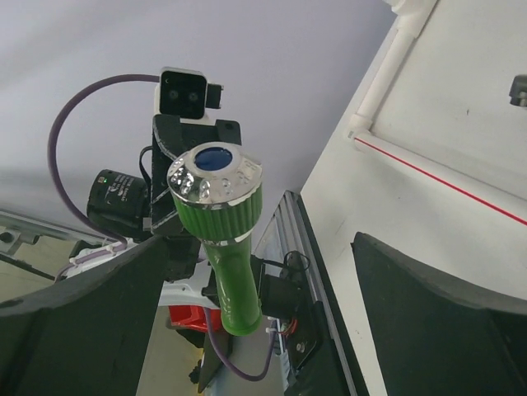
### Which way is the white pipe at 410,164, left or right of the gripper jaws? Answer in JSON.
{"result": "right"}

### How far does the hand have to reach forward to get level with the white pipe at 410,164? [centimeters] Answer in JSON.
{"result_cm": 16.6}

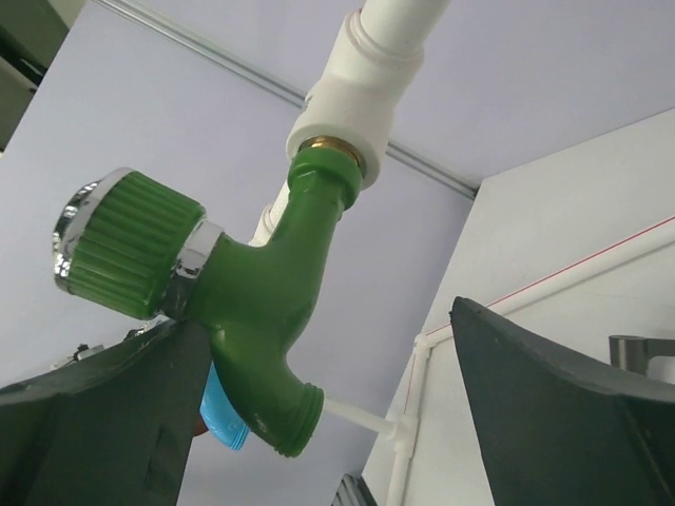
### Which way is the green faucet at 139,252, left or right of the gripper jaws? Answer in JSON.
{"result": "left"}

